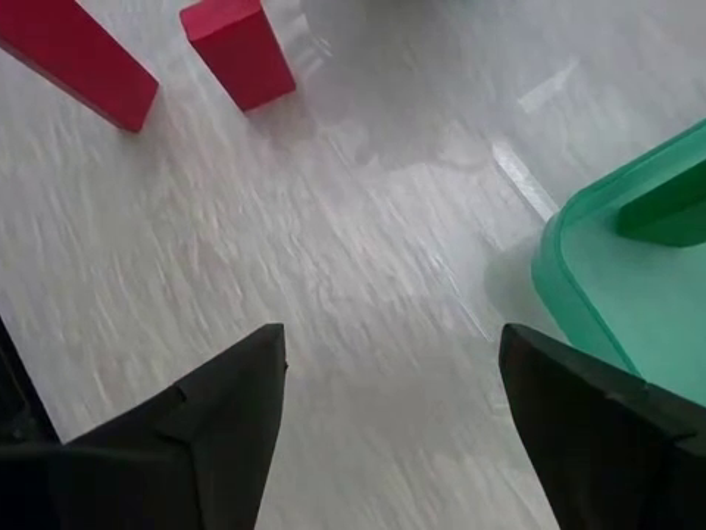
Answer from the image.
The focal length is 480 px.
> To get to the green tray at (699, 315), must the red block at (228, 30) move right or left in the picture?
Right.
> Answer up or down. In the frame, which way is the green tray at (699, 315) from the red block at (228, 30)?
Down.
